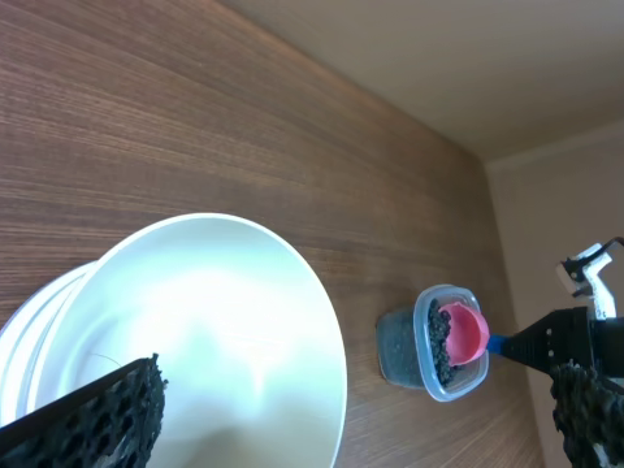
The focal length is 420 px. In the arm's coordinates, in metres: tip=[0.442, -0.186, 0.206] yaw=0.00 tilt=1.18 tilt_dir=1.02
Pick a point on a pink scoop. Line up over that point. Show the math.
Pink scoop: at (467, 339)
Going straight down, the gripper lands at: (33, 410)
Gap right in the picture ~ 0.387 m
Gap up in the picture ~ 0.094 m
Picture right, in the arm's axes = (cos(yaw), sin(yaw)) = (cos(0.00), sin(0.00)) = (1.000, 0.000)
Picture up, in the arm's axes = (-sin(yaw), cos(yaw)) = (0.000, 1.000)
Move = gap right * picture right + gap up * picture up = 0.387 * (1.000, 0.000) + 0.094 * (0.000, 1.000) = (0.387, 0.094) m
New position = tip + move = (0.442, -0.186) + (0.387, 0.094) = (0.829, -0.092) m
Distance to move = sqrt(0.387**2 + 0.094**2) = 0.398 m
Lined up before the move (within 0.02 m)? 0.398 >= 0.02, so no
